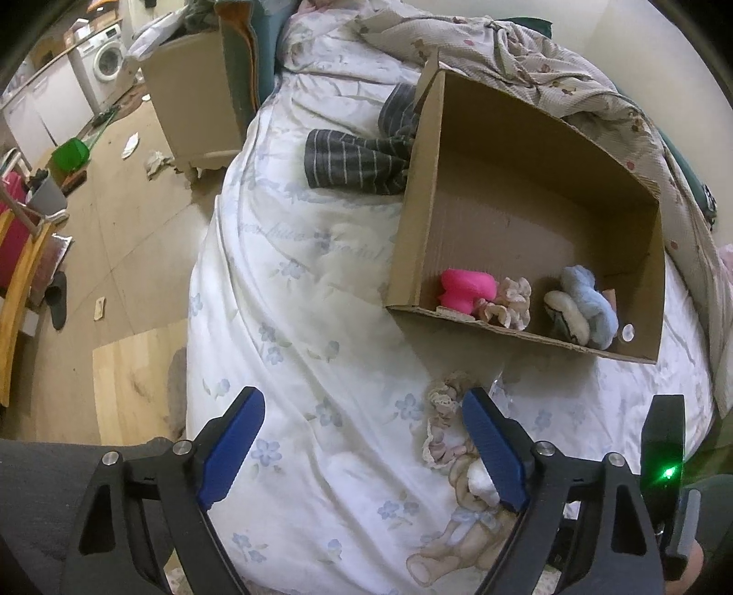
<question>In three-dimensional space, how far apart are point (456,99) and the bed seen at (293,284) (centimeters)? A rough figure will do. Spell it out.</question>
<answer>Twenty-one centimetres.</answer>
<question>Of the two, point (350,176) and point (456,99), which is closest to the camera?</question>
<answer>Point (456,99).</answer>
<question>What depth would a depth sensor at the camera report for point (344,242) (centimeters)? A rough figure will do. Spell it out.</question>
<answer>Twenty-six centimetres.</answer>
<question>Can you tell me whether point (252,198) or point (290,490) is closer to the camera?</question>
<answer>Point (290,490).</answer>
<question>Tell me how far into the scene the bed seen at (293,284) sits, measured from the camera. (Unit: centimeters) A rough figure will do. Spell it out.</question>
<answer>Twenty-three centimetres.</answer>
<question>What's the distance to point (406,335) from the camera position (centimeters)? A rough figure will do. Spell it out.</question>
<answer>Twenty-three centimetres.</answer>
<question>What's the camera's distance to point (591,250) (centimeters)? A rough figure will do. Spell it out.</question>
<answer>Twenty-six centimetres.</answer>
